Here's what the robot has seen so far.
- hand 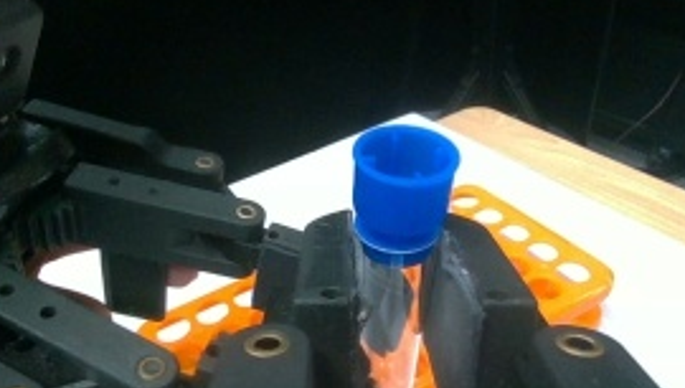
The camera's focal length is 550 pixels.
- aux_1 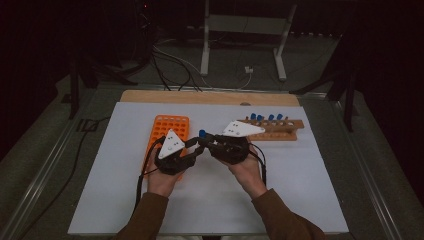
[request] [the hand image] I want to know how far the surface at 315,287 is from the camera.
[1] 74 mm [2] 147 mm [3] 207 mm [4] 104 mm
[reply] [1] 74 mm
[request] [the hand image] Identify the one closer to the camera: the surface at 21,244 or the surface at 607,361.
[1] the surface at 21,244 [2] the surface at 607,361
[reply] [2] the surface at 607,361
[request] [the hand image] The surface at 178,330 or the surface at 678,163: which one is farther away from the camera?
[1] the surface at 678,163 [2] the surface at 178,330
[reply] [1] the surface at 678,163
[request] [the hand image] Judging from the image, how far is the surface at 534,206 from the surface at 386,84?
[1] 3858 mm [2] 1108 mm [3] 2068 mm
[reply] [2] 1108 mm
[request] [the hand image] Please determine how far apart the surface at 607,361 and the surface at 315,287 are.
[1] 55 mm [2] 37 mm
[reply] [2] 37 mm
